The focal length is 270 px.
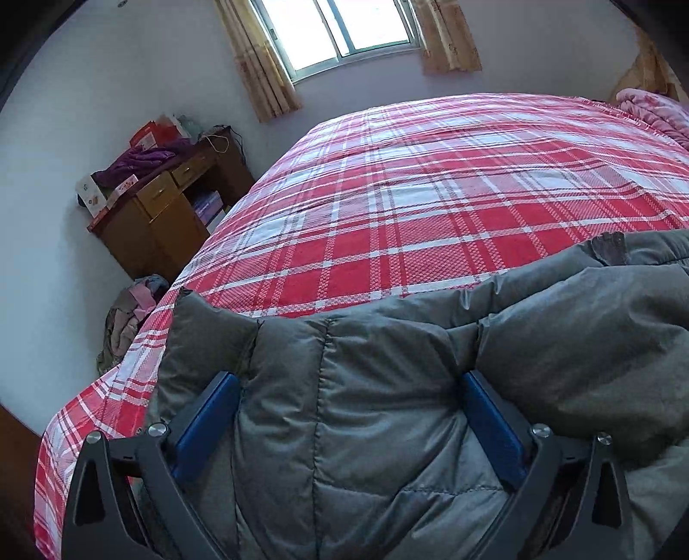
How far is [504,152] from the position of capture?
0.285 metres

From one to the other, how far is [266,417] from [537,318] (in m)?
0.127

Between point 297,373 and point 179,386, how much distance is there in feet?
0.232

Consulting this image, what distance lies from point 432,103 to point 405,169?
24.25 inches

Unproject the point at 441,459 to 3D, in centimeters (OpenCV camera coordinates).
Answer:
(3.8, 6.7, 8.5)

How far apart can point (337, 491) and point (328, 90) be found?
209.3cm

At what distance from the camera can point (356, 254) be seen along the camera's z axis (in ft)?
0.697

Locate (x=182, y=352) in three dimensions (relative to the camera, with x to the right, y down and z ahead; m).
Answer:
(-0.090, 0.034, 0.124)

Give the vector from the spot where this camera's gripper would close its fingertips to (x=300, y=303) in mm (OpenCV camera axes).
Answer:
(-33, -26, 62)

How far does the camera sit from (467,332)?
112 millimetres

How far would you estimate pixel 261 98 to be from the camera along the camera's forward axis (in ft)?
4.881

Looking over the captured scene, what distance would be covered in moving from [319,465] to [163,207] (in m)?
1.407

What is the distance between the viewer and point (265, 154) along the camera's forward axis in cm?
186.0

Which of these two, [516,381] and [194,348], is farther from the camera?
[194,348]

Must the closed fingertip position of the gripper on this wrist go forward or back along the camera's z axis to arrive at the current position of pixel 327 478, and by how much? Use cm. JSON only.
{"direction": "back", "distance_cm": 4.3}

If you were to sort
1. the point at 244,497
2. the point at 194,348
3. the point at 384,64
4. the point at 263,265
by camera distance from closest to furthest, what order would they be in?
the point at 244,497 → the point at 194,348 → the point at 263,265 → the point at 384,64

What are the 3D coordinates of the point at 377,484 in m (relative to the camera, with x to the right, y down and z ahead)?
(0.013, 0.075, 0.083)

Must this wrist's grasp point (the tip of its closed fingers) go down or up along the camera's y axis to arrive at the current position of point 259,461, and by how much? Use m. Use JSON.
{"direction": "down", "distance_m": 0.039}

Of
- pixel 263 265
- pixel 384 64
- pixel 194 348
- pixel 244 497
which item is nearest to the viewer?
pixel 244 497

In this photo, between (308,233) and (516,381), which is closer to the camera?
(516,381)

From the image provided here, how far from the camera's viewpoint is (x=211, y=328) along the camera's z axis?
0.131m

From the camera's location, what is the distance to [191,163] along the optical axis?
129.3 centimetres

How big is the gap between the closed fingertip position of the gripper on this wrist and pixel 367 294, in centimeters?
5.9

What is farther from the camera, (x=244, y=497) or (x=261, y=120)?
(x=261, y=120)

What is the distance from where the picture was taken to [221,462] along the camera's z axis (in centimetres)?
9.4

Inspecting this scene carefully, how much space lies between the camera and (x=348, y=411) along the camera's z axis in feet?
0.346
